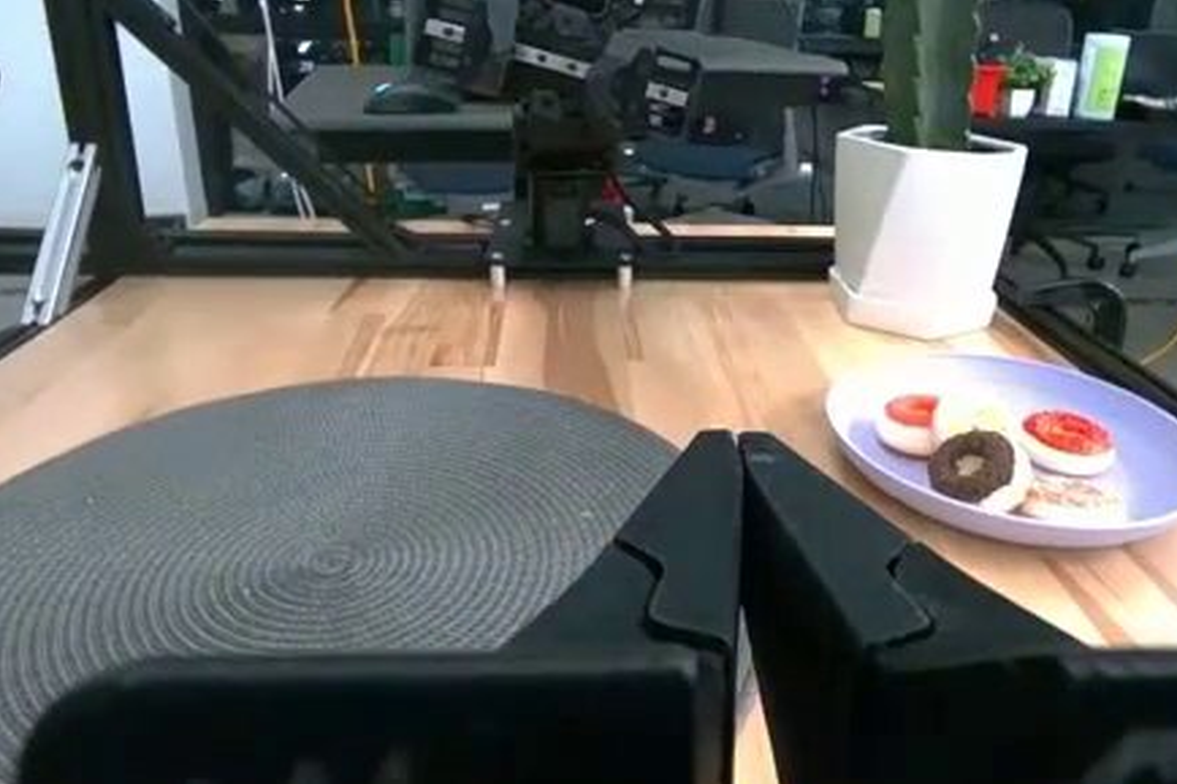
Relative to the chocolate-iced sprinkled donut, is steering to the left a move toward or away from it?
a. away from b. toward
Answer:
a
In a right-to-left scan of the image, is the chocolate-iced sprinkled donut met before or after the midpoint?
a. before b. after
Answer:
a
